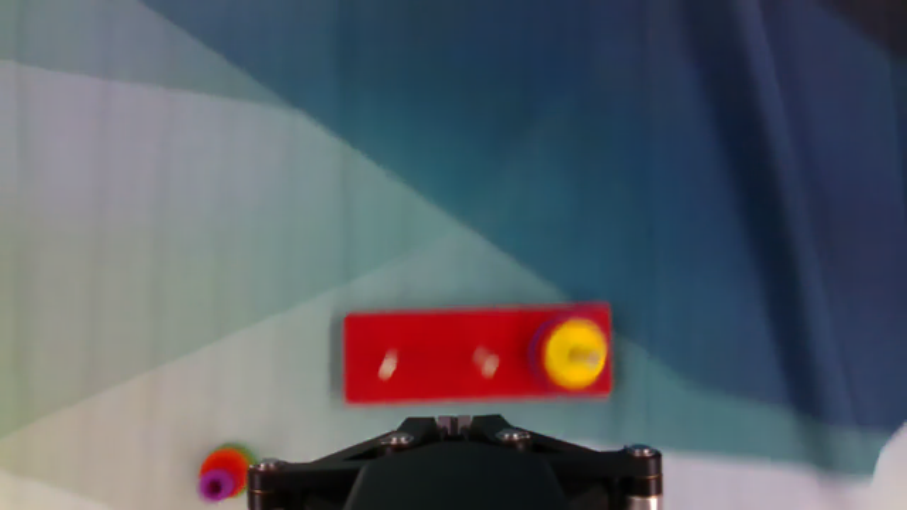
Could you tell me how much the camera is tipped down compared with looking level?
~85 degrees.
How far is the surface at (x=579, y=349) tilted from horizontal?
~6 degrees.
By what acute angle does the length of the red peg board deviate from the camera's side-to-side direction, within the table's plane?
~1 degree.
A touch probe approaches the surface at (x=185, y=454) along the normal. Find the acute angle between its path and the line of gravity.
~0 degrees.
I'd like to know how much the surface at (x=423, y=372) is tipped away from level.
~0 degrees.
